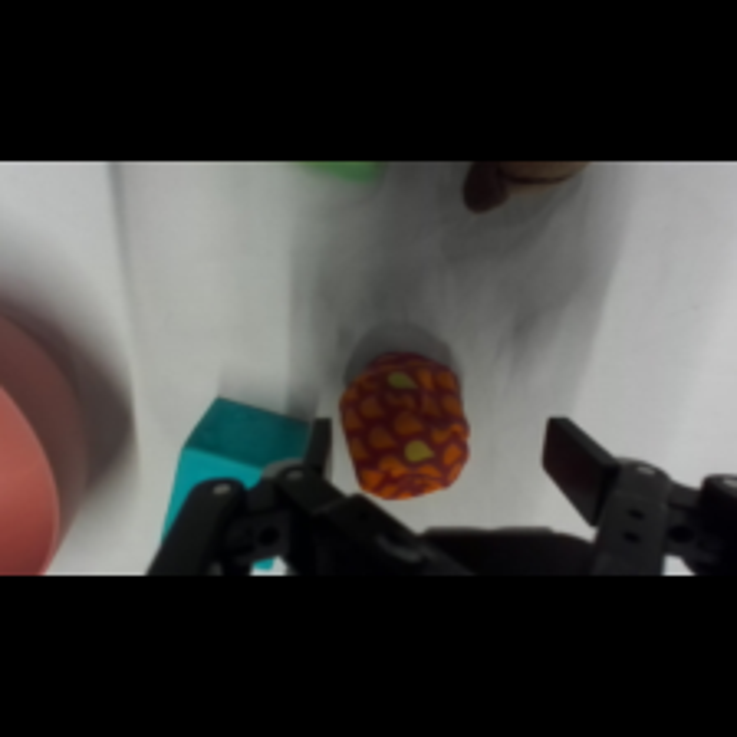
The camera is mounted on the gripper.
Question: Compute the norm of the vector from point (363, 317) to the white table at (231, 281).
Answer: Around 6.7 cm

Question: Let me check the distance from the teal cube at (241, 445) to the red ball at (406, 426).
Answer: Around 7.7 cm

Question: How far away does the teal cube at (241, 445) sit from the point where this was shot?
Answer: Around 18.4 cm

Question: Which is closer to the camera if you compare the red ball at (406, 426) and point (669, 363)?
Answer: The red ball at (406, 426)

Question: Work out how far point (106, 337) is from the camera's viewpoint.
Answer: Around 20.3 cm

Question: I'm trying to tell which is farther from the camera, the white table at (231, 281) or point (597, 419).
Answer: Point (597, 419)

